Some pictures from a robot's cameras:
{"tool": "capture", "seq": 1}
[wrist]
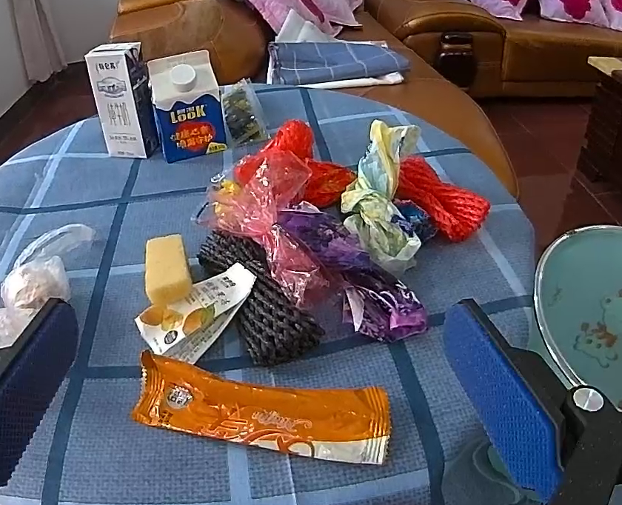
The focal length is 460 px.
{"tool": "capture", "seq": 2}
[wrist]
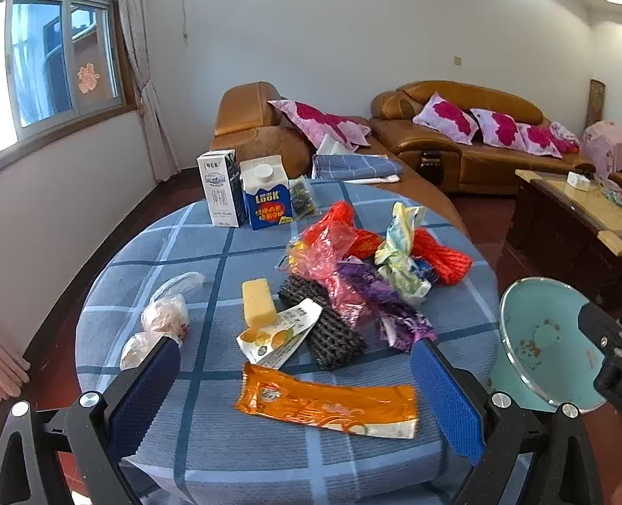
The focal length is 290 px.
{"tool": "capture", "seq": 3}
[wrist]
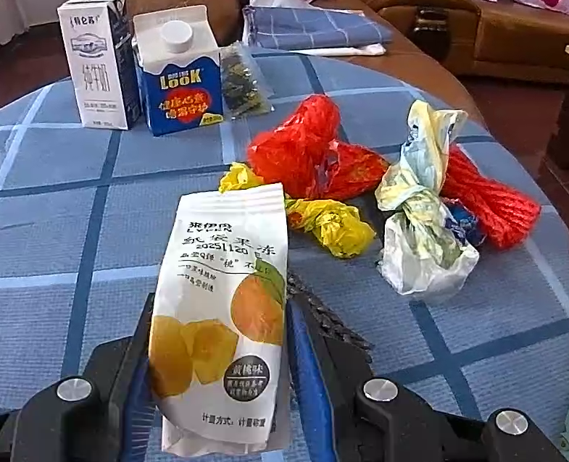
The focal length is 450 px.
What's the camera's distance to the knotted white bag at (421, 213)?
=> It's about 27.0 centimeters away.
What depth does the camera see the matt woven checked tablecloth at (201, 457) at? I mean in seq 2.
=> About 16.7 centimeters from the camera.
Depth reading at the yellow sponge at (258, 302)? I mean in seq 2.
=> About 27.4 centimeters from the camera.
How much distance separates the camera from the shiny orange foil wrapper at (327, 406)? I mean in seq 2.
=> Depth: 19.8 centimeters.
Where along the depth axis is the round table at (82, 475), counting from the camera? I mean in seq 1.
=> 21.0 centimeters.
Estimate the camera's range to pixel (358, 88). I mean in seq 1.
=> 112.5 centimeters from the camera.
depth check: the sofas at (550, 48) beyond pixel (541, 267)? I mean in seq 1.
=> Yes
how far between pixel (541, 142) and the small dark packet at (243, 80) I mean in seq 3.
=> Best guess: 159.2 centimeters.
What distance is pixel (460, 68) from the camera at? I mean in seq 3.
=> Pixel (460, 68) sits about 180.6 centimeters away.
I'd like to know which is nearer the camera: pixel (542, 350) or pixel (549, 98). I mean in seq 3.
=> It's pixel (542, 350).
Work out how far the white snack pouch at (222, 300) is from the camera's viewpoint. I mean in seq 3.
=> Depth: 10.9 centimeters.
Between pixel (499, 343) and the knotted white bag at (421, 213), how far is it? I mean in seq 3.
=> Around 9.4 centimeters, point to point.
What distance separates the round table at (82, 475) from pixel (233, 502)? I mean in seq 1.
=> Straight line: 8.5 centimeters.
